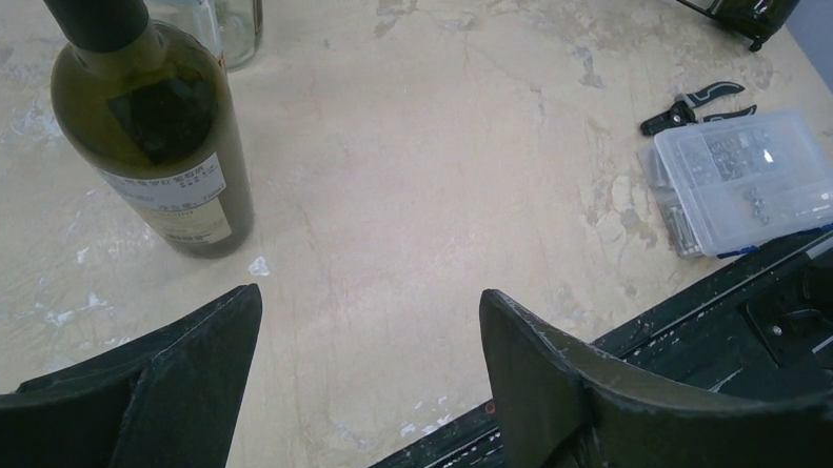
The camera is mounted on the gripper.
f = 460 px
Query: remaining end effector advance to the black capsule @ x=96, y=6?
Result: 6.2 cm
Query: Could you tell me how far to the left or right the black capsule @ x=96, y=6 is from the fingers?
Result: 8.5 cm to the left
